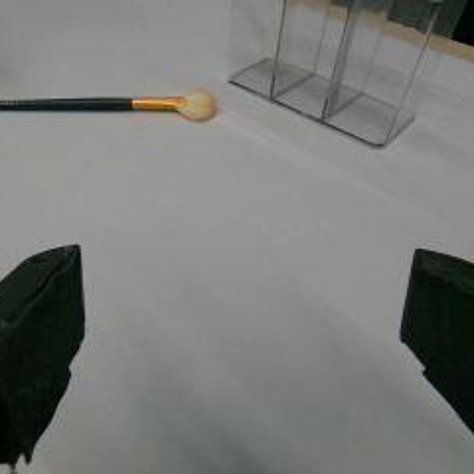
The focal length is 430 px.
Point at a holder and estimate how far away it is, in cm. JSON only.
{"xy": [332, 56], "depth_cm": 25.5}
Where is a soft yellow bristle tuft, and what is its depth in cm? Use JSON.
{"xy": [200, 107], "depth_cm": 28.2}
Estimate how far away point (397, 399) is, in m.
0.154
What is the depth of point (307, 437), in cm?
14.5
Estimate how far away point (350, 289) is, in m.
0.189
